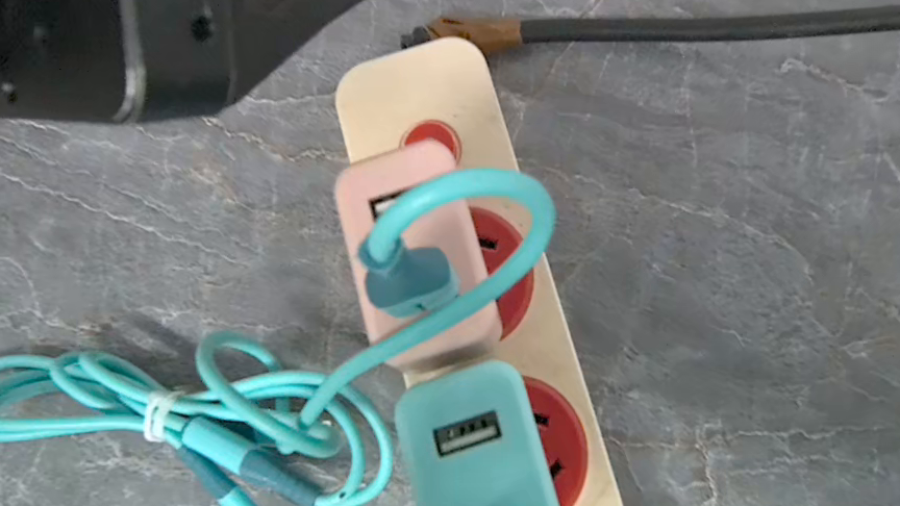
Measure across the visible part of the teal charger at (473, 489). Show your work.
Physical size ≈ 2.5 cm
Edge pixels: (417, 505), (548, 469)
Size in pixels = √((548 − 417)² + (505 − 469)²) = 136 px
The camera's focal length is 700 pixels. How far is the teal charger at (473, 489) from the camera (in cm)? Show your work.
Distance from the camera = focal length × physical size ÷ size in pixels = 700 × 2.5 ÷ 136 = 12.9 cm
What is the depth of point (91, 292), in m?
0.223
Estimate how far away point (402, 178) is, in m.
0.143
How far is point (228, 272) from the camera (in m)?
0.223
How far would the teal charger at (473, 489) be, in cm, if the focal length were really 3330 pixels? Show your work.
Distance from the camera = focal length × physical size ÷ size in pixels = 3330 × 2.5 ÷ 136 = 61.2 cm
